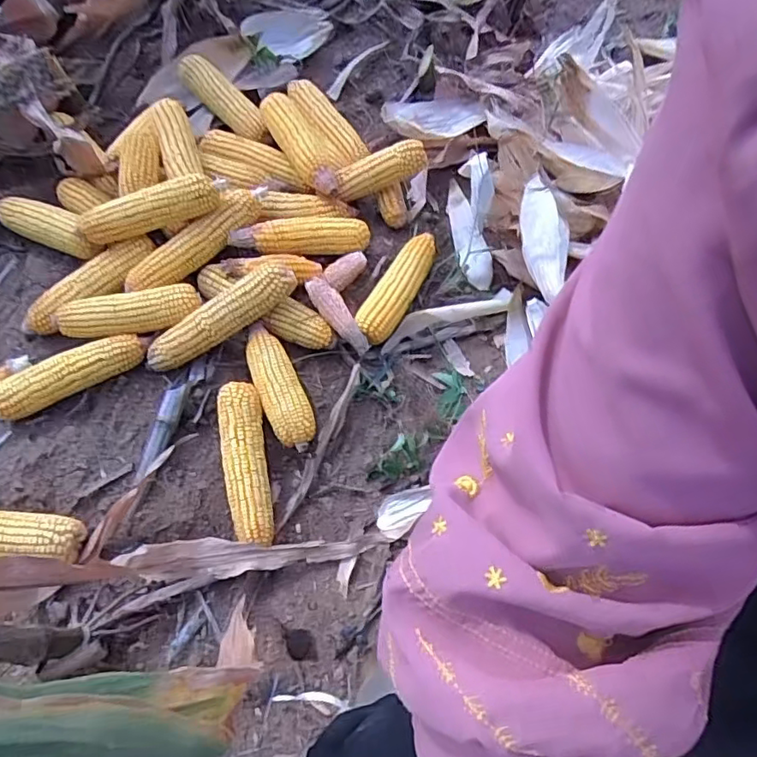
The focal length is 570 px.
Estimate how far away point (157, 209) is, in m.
0.757
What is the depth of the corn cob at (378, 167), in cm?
86.1
